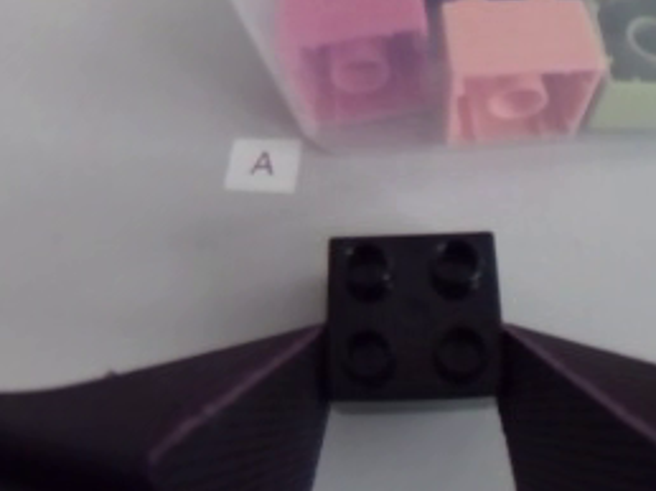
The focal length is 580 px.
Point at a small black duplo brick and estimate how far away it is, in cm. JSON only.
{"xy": [415, 309], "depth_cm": 10.0}
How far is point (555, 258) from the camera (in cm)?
12.4
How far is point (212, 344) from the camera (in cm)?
11.6
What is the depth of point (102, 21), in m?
0.167
